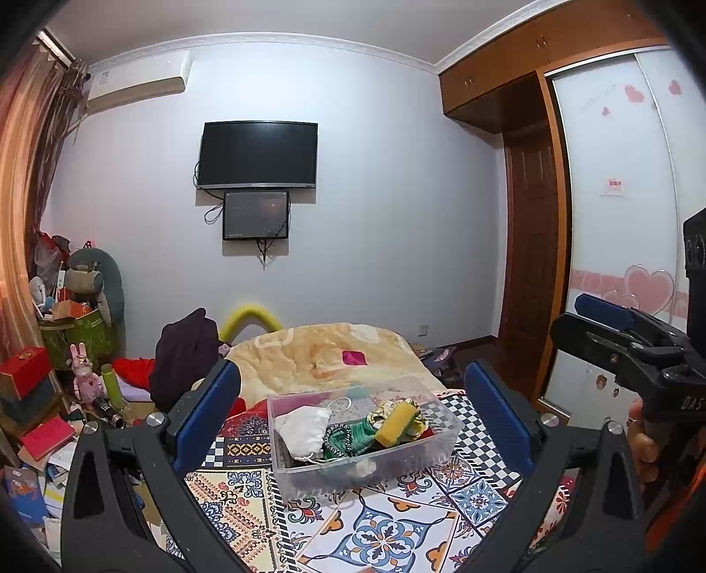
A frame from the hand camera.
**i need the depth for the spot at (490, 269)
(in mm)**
2254 millimeters.

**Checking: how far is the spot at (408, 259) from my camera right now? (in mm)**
1930 millimeters.

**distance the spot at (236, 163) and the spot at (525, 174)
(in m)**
2.228 meters.

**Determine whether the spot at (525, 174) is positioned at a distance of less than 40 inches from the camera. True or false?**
False.

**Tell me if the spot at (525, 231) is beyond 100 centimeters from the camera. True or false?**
True.

